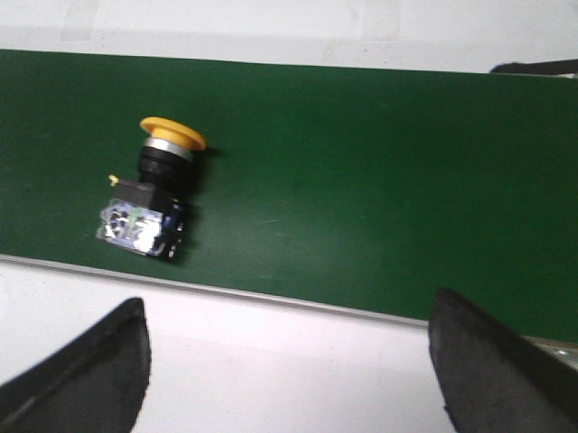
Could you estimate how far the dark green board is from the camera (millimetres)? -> Approx. 262 millimeters
